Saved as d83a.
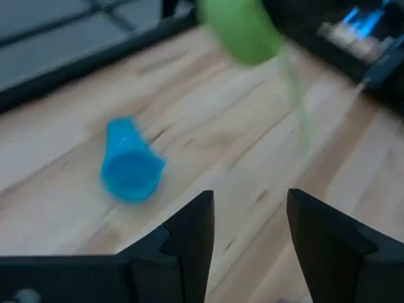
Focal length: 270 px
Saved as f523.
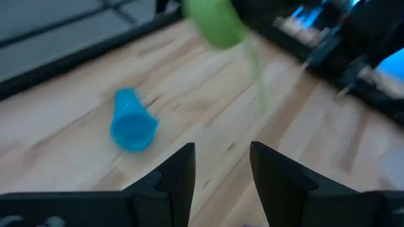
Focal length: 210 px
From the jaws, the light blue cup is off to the left as seen in the photo.
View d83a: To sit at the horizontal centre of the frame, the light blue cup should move right.
